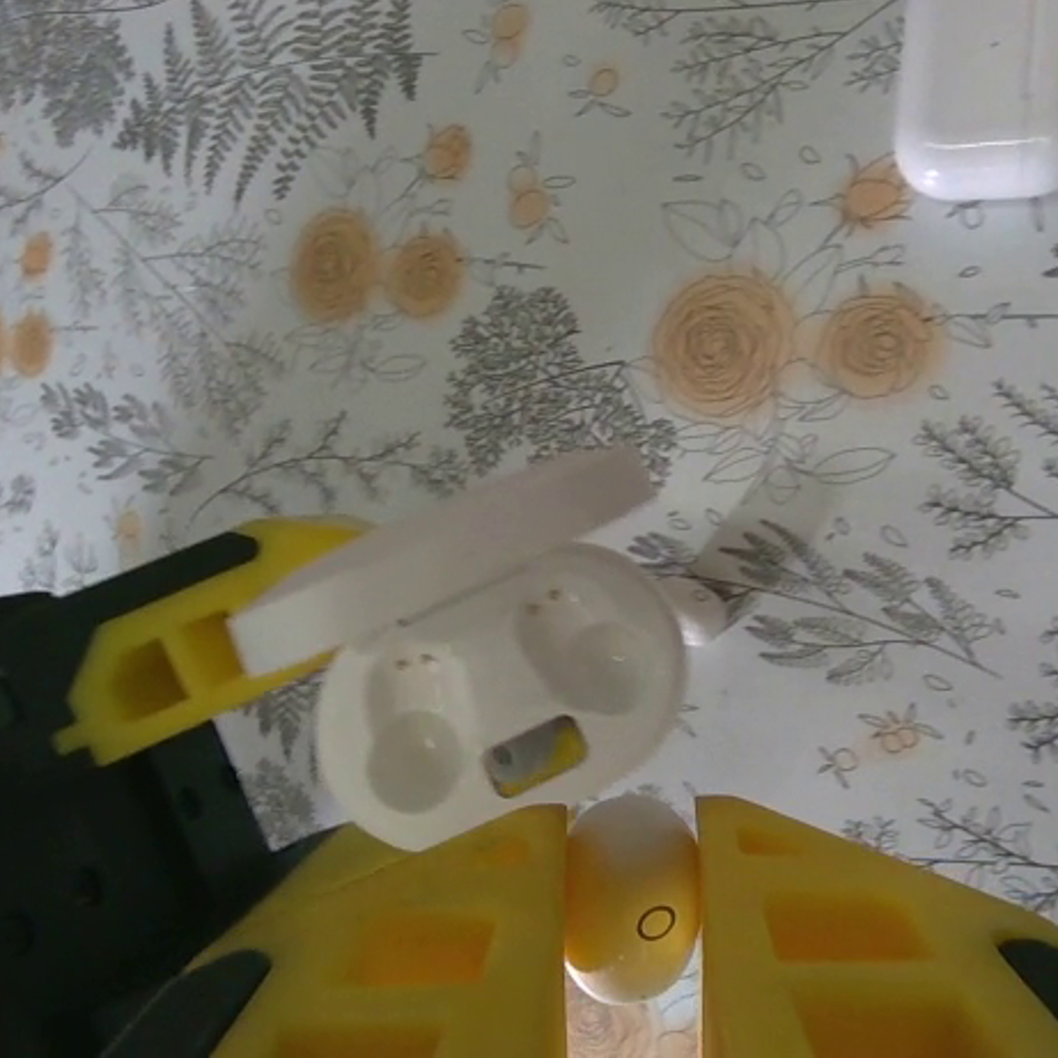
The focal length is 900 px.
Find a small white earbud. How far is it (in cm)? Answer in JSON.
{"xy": [634, 903], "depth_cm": 8.6}
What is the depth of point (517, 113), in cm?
27.7
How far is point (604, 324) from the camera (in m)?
0.26
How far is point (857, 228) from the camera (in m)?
0.23
